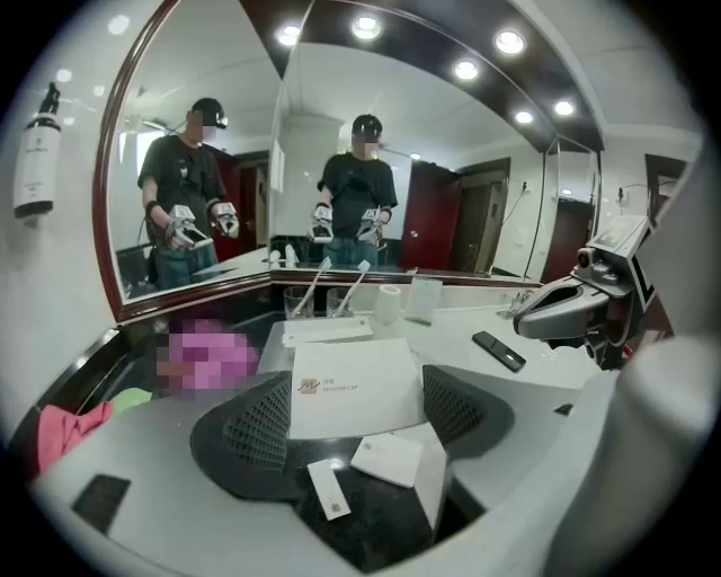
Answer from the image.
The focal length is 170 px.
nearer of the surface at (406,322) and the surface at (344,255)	the surface at (406,322)
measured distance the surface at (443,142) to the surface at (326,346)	2.223 metres
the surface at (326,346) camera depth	0.098 metres
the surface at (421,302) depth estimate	0.508 metres
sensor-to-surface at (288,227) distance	1.649 metres
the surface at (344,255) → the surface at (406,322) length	0.783 metres
